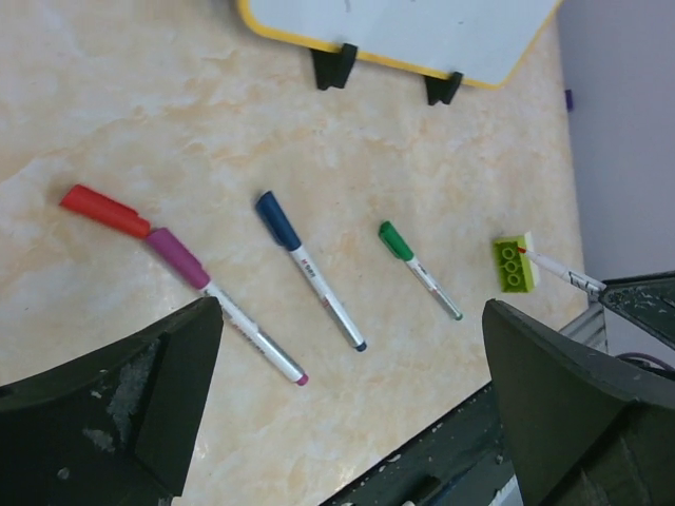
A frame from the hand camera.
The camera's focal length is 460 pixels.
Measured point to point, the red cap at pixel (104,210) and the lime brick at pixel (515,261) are 0.431 m apart.
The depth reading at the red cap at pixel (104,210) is 0.223 m.
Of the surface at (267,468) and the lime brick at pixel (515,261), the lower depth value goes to the surface at (267,468).
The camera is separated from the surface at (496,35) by 0.427 m.
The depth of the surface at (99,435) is 0.080 m.
